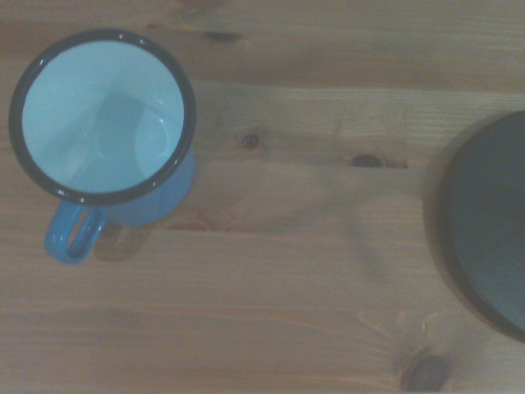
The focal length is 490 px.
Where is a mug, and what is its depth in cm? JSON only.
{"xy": [102, 108], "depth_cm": 32.0}
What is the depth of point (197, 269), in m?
0.310
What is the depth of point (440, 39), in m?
0.359
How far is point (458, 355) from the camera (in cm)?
30.7
